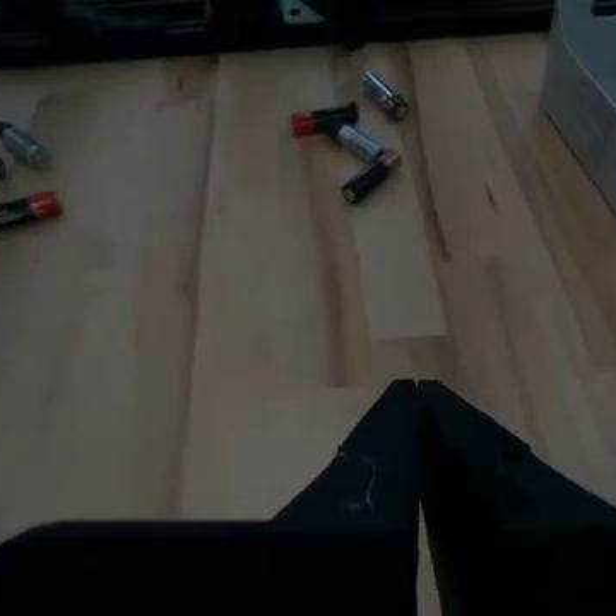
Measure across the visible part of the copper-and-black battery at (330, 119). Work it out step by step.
Physical size: about 4.7 cm
Endpoints: (293, 125), (357, 115)
Size in the image = sqrt((357 - 293)^2 + (125 - 115)^2) = 65 px
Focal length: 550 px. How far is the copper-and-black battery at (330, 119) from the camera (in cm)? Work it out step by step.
Depth = focal length * physical size / size in the image = 550 * 4.7 / 65 = 39.8 cm
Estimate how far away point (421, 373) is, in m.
0.28
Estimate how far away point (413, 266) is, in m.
0.32
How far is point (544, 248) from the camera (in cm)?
32.8
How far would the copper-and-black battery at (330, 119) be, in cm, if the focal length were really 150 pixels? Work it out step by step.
Depth = focal length * physical size / size in the image = 150 * 4.7 / 65 = 10.8 cm
